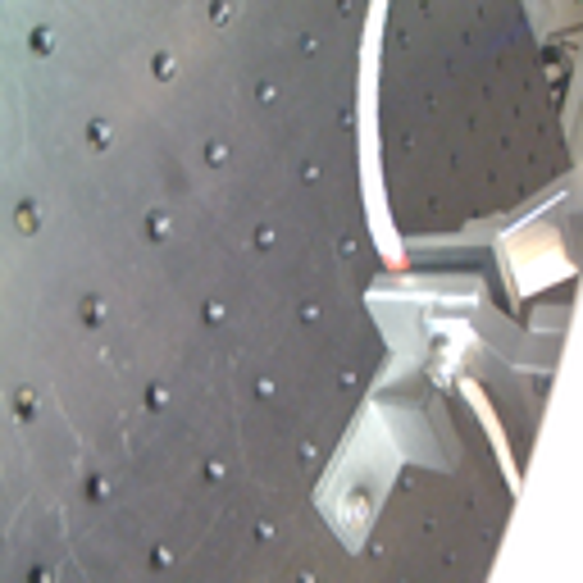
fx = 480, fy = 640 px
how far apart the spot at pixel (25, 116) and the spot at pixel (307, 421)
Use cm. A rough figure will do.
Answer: It's about 11 cm.
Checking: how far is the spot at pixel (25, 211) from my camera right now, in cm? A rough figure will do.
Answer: It's 11 cm away.
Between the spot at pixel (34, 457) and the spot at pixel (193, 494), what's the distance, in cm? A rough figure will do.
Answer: Around 5 cm, point to point.
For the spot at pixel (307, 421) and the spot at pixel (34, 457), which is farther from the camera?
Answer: The farther one is the spot at pixel (307, 421).
